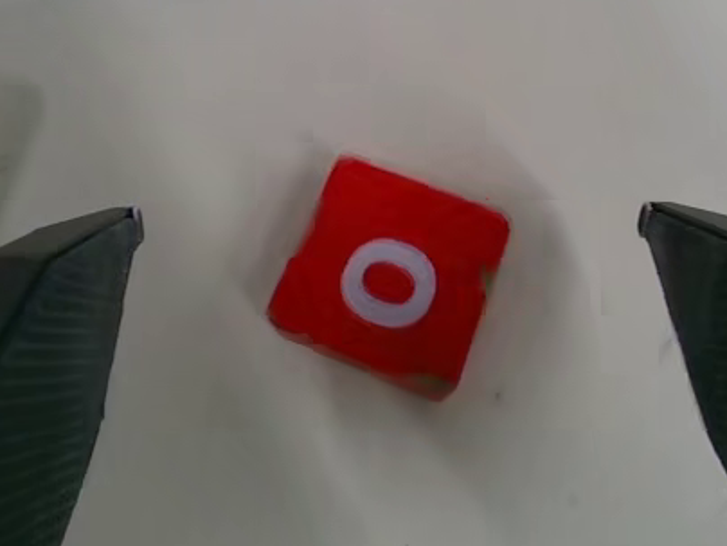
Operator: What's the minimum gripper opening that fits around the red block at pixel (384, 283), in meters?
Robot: About 0.033 m
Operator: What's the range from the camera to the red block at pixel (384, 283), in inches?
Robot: About 4.9 in
